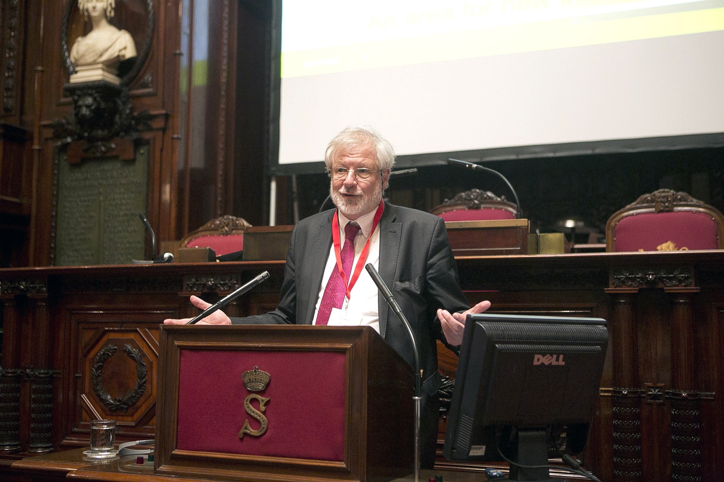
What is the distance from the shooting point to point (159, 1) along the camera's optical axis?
5.25 metres

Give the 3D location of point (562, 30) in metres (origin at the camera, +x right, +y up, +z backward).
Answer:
(1.33, 1.39, -4.59)

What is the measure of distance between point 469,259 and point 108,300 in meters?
1.85

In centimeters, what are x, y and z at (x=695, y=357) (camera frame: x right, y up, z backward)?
(126, -44, -261)

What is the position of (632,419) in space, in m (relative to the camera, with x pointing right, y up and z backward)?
(1.01, -0.67, -2.58)

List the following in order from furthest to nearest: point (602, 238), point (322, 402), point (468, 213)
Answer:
point (602, 238) > point (468, 213) > point (322, 402)

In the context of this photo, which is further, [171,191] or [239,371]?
[171,191]

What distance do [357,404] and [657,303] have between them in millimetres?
1634

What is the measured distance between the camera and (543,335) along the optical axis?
1.52 m

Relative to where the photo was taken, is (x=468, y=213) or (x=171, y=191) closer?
(x=468, y=213)

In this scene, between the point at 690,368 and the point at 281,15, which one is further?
the point at 281,15

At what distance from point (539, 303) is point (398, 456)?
1.35 m

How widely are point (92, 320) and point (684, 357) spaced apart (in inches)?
107

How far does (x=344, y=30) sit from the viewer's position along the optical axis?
5.10 metres

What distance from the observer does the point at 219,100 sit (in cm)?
559

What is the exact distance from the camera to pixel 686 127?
4.37 meters

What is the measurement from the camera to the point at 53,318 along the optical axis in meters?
3.53

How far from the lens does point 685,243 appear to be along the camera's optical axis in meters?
3.51

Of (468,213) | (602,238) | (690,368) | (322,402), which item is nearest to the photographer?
(322,402)

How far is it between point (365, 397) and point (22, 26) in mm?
5405

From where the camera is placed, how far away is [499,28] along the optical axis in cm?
474

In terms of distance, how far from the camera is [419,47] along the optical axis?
495 centimetres

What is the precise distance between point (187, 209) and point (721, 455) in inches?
151
